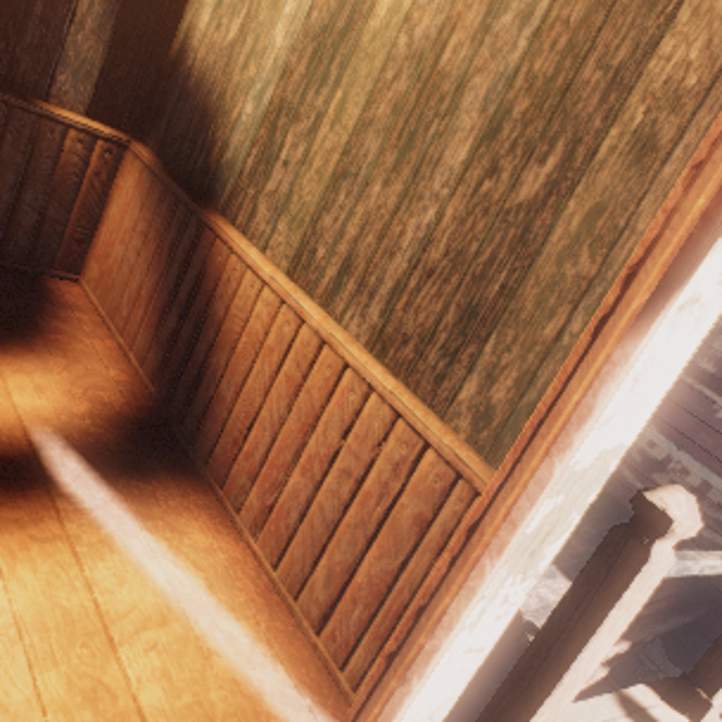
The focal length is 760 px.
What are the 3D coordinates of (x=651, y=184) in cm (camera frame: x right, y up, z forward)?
(71, 43, 187)

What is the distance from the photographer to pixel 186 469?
3.06 m

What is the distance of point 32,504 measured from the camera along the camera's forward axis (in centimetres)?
243

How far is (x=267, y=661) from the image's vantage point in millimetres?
2275

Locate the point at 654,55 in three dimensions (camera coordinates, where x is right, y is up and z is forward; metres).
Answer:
(0.73, 0.76, 1.92)

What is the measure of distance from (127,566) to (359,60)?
6.32 ft

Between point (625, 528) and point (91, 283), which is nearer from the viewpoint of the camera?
point (625, 528)

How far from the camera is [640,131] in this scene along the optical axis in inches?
75.5

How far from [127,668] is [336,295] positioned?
1363mm

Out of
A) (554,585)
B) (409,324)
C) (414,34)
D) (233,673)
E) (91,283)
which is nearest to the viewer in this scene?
(233,673)

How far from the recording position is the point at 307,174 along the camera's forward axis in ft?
9.59

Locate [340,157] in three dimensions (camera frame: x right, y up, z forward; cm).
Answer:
(-7, 73, 279)

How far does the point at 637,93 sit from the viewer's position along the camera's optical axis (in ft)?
6.36

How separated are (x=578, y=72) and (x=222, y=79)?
76.8 inches

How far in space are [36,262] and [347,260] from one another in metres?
2.23

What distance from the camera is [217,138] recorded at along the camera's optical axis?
3.47 meters

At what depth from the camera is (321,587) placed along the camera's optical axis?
95.9 inches

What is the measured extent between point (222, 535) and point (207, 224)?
1.37 metres

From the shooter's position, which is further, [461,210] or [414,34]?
[414,34]

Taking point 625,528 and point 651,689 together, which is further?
point 651,689

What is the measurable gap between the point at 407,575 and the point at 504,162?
1.23 meters

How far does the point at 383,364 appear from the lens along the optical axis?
8.05ft

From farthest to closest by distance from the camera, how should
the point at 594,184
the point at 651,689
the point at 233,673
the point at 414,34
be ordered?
1. the point at 651,689
2. the point at 414,34
3. the point at 233,673
4. the point at 594,184
